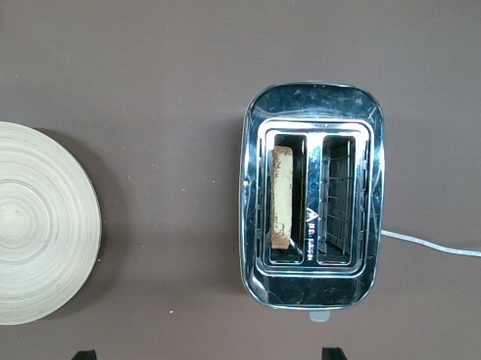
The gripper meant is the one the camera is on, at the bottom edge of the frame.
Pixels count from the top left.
Find how much the toaster is above or below the end effector axis, per the wrist camera. (Unit: inches) Answer: According to the wrist camera, the toaster sits relative to the claw's center line at 1.6 inches up.
Would the gripper still be short of the toaster after advancing 20 inches in the direction it points? Return a boolean. Answer: False
Where does the toaster sit, left or right, with respect to the gripper? Answer: Horizontally, the toaster is offset from the gripper to the right.
